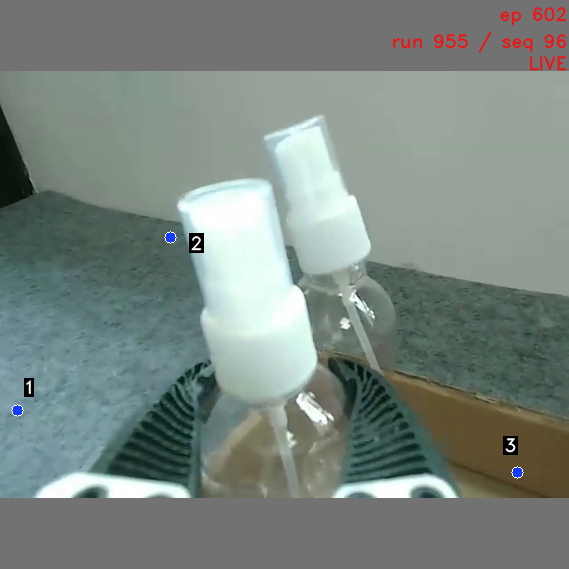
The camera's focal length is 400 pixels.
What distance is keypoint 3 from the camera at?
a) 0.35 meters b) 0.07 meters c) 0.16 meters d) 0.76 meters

c

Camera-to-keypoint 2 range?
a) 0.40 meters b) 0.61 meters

a

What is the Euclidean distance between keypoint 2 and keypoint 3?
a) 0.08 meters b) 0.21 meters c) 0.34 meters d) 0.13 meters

c

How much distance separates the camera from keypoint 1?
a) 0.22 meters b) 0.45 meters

a

